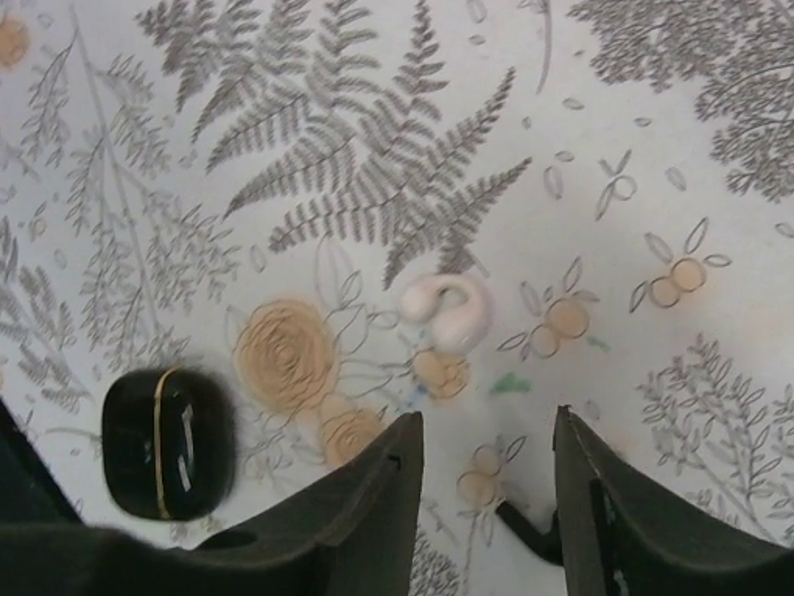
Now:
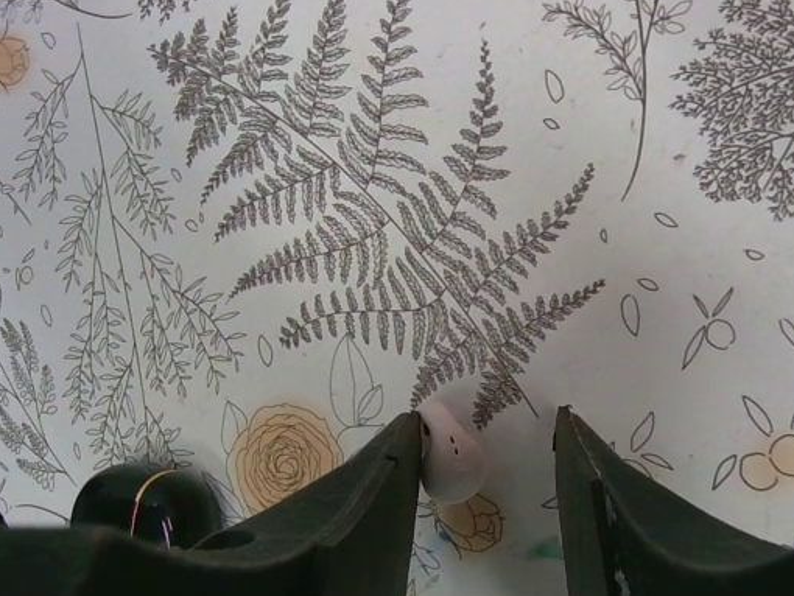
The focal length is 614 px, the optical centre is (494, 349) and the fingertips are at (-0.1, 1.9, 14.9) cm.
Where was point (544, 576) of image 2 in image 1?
[505, 407]
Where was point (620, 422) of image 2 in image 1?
[554, 268]
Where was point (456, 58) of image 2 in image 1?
out of view
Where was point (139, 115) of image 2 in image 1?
[132, 75]
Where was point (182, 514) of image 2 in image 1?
[200, 399]
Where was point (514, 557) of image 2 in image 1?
[480, 396]
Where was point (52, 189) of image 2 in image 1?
[57, 148]
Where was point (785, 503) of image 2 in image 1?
[687, 314]
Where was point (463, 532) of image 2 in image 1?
[436, 382]
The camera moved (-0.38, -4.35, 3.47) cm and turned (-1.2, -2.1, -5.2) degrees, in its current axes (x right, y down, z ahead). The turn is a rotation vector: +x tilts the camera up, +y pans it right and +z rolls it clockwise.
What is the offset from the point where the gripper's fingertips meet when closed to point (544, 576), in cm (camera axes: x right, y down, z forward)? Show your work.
Same point in image 1: (505, 407)
Lens distortion: small
Without the rotation = (505, 407) rotated by (1.2, 2.1, 5.2) degrees = (523, 396)
Shift in y = 396 − 576 = -180 px
Pixels from centre = 396 − 349 = 47 px
Depth = (focal length × move down − pixels from centre × move ahead) ÷ shift = (614 × (-4.35) − 47 × 3.47) ÷ (-180) = (-2670.9 − 163.09) ÷ (-180) = -2833.99 ÷ (-180) = 15.7 cm
Right of the camera = (x − centre x) × depth ÷ focal length = (544 − 494) × 15.7 ÷ 614 = 1.3 cm
Down from the camera = (y − centre y) × depth ÷ focal length = (576 − 349) × 15.7 ÷ 614 = 5.8 cm
Offset = (right, down, depth) − fingertips = (1.3, 5.8, 15.7) − (-0.1, 1.9, 14.9) = (1.4, 3.9, 0.8) cm
Would closing now pinch that exact spot? no
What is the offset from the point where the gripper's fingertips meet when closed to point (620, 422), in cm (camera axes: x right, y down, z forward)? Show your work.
Same point in image 1: (554, 268)
Lens distortion: small
Without the rotation = (554, 268) rotated by (1.2, 2.1, 5.2) degrees = (585, 261)
Shift in y = 261 − 422 = -161 px
Pixels from centre = 261 − 349 = -88 px
Depth = (focal length × move down − pixels from centre × move ahead) ÷ shift = (614 × (-4.35) − (-88) × 3.47) ÷ (-161) = (-2670.9 − (-305.36)) ÷ (-161) = -2365.54 ÷ (-161) = 14.7 cm
Right of the camera = (x − centre x) × depth ÷ focal length = (620 − 494) × 14.7 ÷ 614 = 3.0 cm
Down from the camera = (y − centre y) × depth ÷ focal length = (422 − 349) × 14.7 ÷ 614 = 1.7 cm
Offset = (right, down, depth) − fingertips = (3.0, 1.7, 14.7) − (-0.1, 1.9, 14.9) = (3.1, -0.2, -0.2) cm
Would closing now pinch that exact spot? maybe
